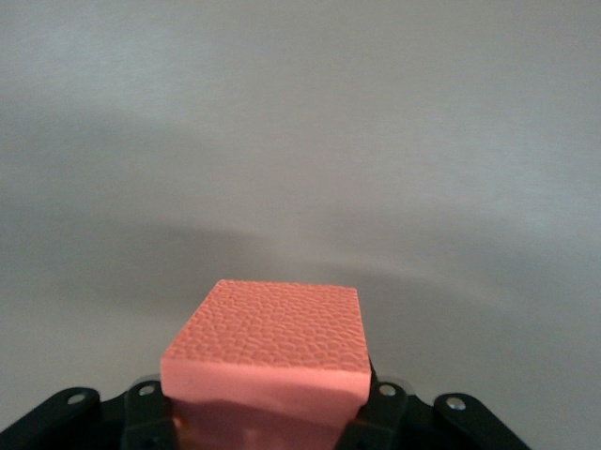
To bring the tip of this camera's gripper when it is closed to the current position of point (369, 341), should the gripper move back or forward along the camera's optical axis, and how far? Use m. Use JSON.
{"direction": "forward", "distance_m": 0.120}

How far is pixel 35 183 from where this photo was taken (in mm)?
258

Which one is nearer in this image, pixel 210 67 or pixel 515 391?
pixel 210 67

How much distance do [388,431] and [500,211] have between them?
22.2 centimetres

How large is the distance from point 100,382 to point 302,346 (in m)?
0.257

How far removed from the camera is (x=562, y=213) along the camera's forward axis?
26.3cm

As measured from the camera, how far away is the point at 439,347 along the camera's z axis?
28.6cm

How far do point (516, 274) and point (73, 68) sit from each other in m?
0.346

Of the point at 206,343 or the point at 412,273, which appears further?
the point at 412,273

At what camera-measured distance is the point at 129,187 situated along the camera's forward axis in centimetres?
25.9

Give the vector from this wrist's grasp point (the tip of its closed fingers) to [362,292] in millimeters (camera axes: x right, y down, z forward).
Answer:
(55, -14, 112)

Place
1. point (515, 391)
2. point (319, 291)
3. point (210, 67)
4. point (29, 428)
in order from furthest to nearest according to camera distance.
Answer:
point (515, 391), point (210, 67), point (319, 291), point (29, 428)

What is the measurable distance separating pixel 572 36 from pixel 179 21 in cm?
25.7

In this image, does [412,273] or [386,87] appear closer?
[386,87]

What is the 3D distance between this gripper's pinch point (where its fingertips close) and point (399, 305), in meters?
0.141

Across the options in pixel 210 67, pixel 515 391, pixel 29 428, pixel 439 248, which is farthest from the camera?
pixel 515 391

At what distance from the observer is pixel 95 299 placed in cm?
27.8

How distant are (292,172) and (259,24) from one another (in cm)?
9.9

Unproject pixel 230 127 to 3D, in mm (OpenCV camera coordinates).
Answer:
(-50, -70, 250)

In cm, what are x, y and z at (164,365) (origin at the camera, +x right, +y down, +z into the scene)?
(-4.1, 4.0, 10.7)

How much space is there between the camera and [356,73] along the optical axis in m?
0.242

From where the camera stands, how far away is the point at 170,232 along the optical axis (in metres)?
0.266

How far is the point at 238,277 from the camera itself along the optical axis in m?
0.274

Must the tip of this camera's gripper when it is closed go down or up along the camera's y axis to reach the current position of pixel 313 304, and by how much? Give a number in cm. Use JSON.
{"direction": "up", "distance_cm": 3.2}

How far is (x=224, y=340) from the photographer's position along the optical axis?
117 mm

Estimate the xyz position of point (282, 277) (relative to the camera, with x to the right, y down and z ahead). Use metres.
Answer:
(-0.016, 0.036, 0.274)

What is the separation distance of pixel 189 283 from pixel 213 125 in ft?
0.388
